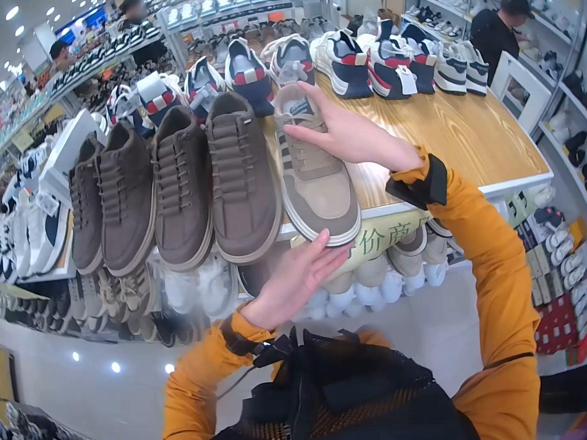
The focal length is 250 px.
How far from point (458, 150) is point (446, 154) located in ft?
0.133

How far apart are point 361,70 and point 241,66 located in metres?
0.265

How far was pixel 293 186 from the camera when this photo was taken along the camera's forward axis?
1.117ft

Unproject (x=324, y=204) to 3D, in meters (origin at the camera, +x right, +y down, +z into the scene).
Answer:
(0.039, -0.020, 0.314)

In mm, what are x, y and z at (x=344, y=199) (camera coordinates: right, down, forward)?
(64, -26, 311)

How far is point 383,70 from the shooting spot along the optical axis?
0.458m

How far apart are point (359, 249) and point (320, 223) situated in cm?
10.3

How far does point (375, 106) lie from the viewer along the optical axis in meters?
0.486

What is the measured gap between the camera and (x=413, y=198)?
0.976 feet

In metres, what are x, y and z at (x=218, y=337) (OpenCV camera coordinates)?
(-0.101, 0.162, 0.303)

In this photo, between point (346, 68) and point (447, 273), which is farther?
point (447, 273)

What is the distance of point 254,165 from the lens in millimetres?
345

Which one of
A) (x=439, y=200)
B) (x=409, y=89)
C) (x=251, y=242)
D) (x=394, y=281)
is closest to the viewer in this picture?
(x=439, y=200)

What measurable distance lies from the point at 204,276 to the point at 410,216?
539 mm

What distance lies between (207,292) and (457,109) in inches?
31.89

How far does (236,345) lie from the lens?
0.989 feet

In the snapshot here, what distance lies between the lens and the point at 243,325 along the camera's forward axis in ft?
1.003

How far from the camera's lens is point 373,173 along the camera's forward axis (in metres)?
0.408

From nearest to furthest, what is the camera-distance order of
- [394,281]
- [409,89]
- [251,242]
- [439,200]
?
[439,200] < [251,242] < [409,89] < [394,281]

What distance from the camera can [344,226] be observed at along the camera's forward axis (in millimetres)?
312

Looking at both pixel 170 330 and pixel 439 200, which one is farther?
pixel 170 330

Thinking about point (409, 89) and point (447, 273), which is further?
point (447, 273)

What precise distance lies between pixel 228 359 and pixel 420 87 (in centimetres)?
68.3
